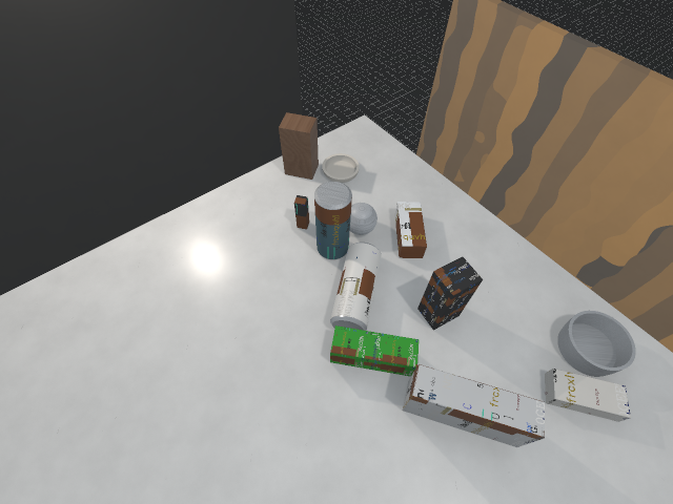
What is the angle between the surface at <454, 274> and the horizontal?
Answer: 0°
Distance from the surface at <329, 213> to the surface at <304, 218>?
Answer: 4.7 inches
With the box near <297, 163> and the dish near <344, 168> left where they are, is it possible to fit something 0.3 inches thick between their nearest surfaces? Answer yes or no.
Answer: Yes
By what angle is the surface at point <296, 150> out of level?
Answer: 90°
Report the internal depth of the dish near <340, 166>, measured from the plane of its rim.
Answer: 0.5 inches
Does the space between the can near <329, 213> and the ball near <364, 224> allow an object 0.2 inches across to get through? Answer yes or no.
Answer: Yes
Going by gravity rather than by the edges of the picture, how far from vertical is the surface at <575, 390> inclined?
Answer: 90°
